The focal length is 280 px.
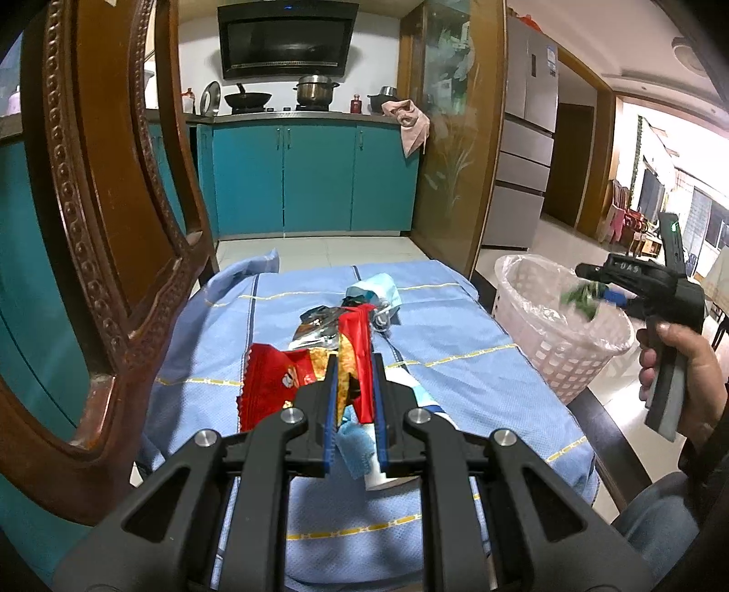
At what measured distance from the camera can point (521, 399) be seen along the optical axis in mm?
237

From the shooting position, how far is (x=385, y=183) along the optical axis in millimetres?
1648

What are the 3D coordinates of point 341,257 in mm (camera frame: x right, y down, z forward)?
(-64, -200, 1539)

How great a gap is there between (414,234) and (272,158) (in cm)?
103.6

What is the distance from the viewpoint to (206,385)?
0.795ft

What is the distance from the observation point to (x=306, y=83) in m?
1.375

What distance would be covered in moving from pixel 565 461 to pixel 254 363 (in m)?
0.271

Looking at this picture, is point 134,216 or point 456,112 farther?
point 456,112

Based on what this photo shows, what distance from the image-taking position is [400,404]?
81 millimetres

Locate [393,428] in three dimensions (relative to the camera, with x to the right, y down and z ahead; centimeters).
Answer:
(1.1, 3.8, 7.1)

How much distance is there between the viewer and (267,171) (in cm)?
146.9

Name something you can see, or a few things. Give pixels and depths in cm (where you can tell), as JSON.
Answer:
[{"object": "white tube", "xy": [377, 464]}, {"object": "silver wrapper", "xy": [316, 326]}, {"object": "red snack wrapper", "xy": [353, 345]}, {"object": "blue cloth", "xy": [455, 328], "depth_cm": 34.1}, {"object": "white basket", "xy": [546, 355], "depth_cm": 29.6}, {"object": "wooden partition", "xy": [455, 136], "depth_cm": 121.4}]

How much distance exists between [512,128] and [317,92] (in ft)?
4.214

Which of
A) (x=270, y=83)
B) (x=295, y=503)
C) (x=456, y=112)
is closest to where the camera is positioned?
(x=295, y=503)

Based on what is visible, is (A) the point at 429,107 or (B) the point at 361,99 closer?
(A) the point at 429,107

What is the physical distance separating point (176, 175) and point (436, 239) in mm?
1443

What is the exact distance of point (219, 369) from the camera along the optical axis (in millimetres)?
265

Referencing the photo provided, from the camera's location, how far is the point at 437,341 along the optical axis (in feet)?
1.057
